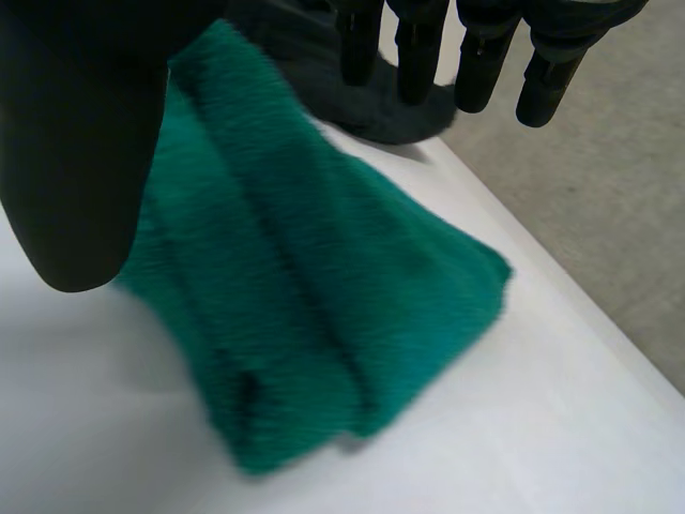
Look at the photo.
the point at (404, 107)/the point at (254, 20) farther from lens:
point at (404, 107)
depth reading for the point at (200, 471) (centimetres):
15.1
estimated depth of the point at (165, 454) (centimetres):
14.9
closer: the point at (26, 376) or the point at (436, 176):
point at (26, 376)
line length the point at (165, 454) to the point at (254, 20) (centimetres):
39.8
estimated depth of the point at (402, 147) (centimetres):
59.3
